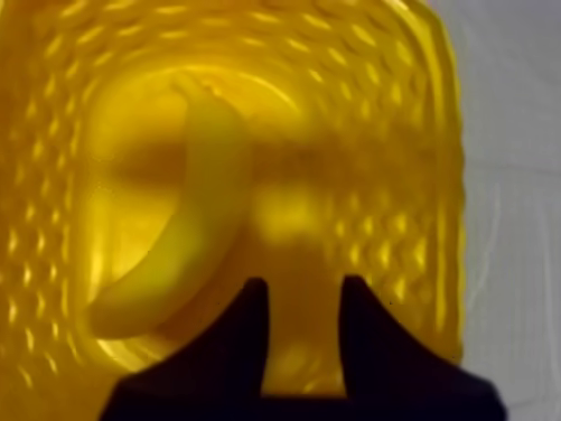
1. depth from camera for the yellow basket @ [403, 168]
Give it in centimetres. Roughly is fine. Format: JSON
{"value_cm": 19}
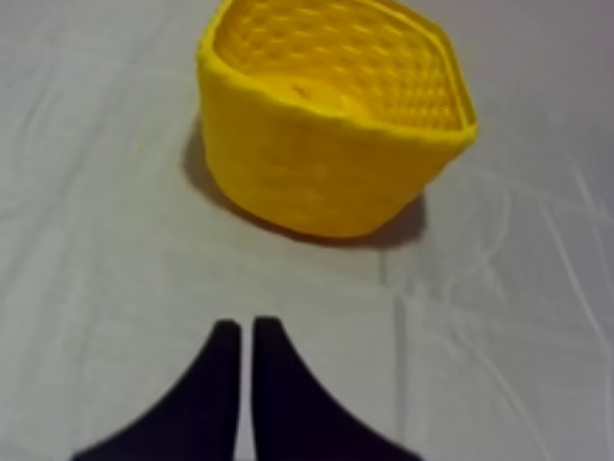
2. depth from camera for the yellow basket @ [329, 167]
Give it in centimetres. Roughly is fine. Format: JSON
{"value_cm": 31}
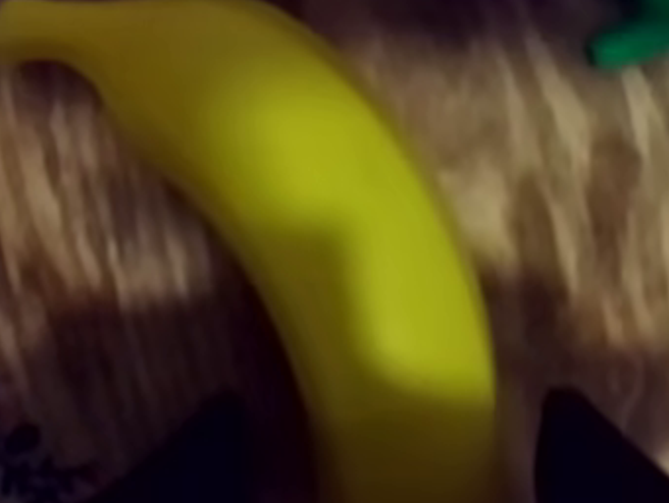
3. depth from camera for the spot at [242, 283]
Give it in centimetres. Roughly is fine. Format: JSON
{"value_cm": 13}
